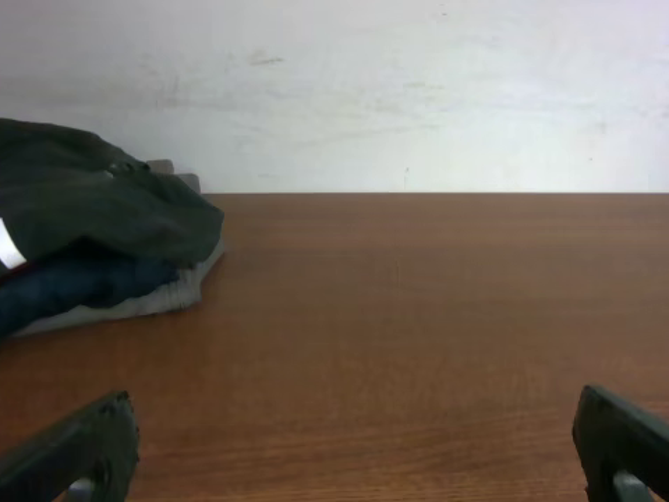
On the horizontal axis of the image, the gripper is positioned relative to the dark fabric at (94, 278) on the right.
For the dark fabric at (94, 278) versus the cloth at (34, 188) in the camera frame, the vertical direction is down.
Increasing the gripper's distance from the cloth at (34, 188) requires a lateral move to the right.
